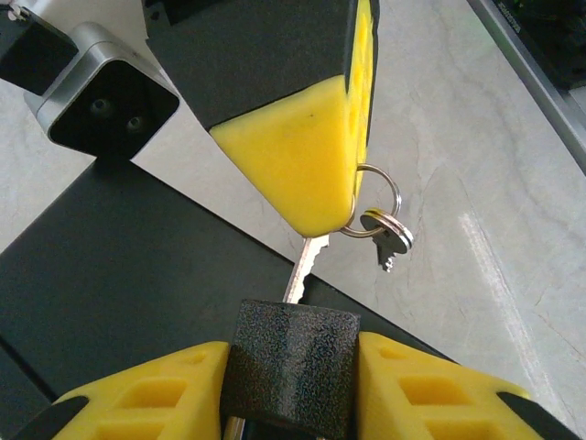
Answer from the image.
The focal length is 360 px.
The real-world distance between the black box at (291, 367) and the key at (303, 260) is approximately 0.028 meters.
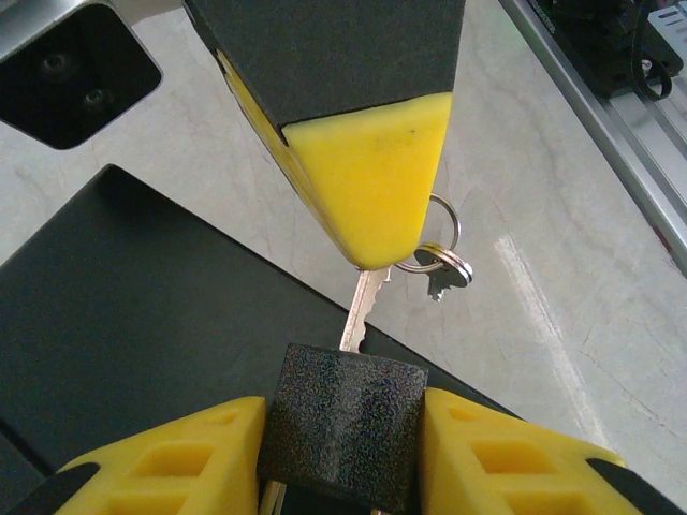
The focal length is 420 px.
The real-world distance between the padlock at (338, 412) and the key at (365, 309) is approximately 0.025 meters.
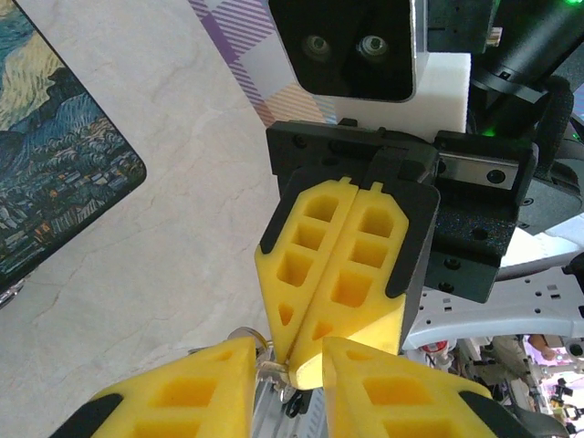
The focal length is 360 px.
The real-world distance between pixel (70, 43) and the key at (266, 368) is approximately 0.405 meters.
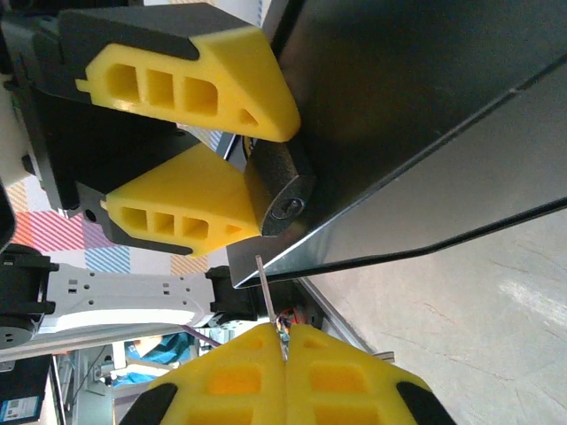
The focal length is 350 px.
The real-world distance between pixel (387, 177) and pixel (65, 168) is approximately 0.118 meters.
